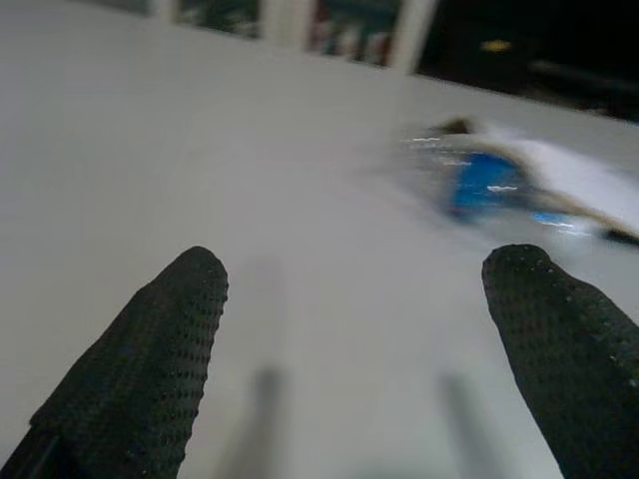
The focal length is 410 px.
the surface at 139,321 camera range ... 7 cm.
nearest pick (the surface at 427,399, the bottle at 489,184) ... The surface at 427,399.
camera range gap the surface at 239,443 over the surface at 554,281 ... 6 cm.
measured distance the surface at 190,421 to the bottle at 489,184 ... 24 cm.
the surface at 190,421 observed depth ... 8 cm.
distance camera to the surface at 148,300 ... 7 cm.
the surface at 525,385 z distance from camera ... 8 cm.
